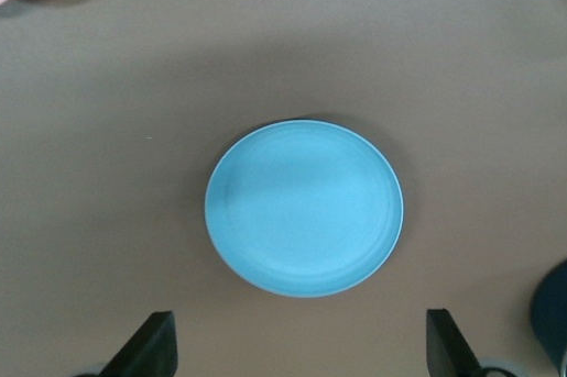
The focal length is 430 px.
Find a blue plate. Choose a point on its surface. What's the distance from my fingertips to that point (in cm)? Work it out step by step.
Where the fingertips would meet: at (302, 315), depth ≈ 16.4 cm
Blue plate: at (304, 203), depth ≈ 44.7 cm
Ahead = object depth - fingertip depth = 44.7 - 16.4 = 28.3 cm
Right of the fingertips ≈ -1.7 cm
Down from the fingertips ≈ -1.5 cm
Distance = √(ahead² + right² + down²) = √(28.3² + (-1.7)² + (-1.5)²) = 28.4 cm
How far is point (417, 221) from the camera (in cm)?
45.8
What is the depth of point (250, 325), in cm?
50.6
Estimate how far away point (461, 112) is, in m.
0.415
